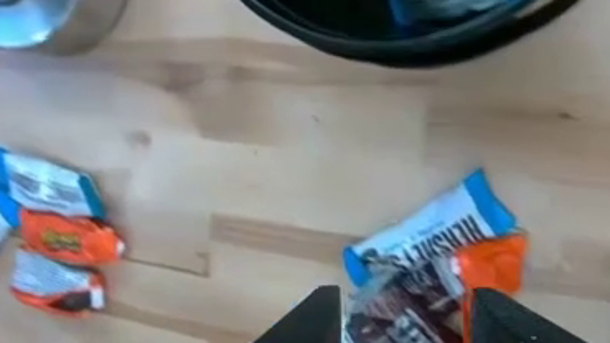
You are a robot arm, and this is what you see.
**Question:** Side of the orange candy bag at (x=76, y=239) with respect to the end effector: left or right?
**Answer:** Left.

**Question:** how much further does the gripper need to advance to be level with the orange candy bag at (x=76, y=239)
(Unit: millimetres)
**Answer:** 230mm.

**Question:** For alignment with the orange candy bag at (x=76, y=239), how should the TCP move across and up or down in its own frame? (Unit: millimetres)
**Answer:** Left 204mm, down 76mm.

